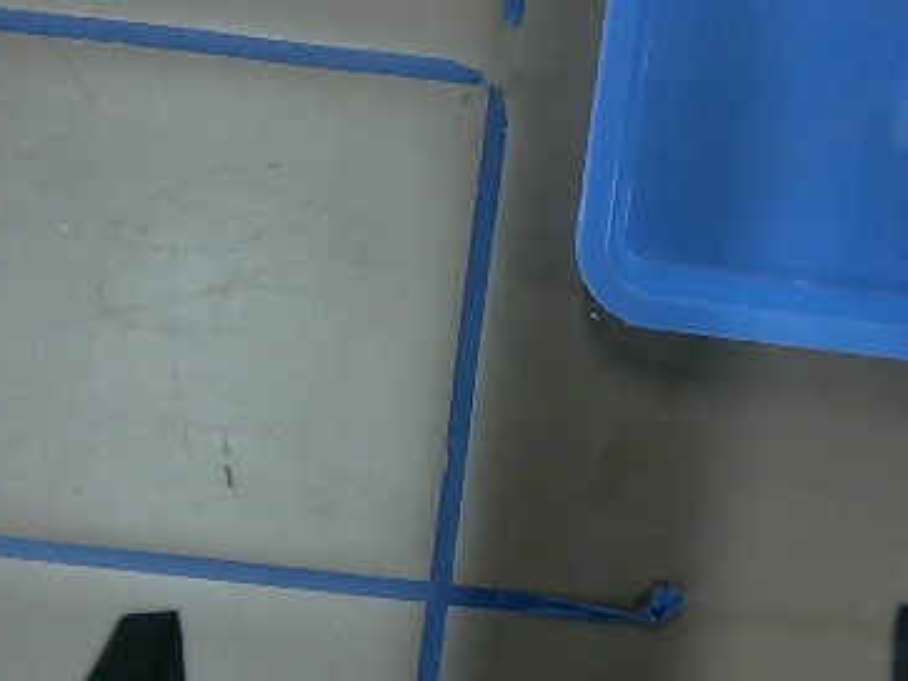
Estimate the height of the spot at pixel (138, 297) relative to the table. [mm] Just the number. 0
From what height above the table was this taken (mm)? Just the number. 515
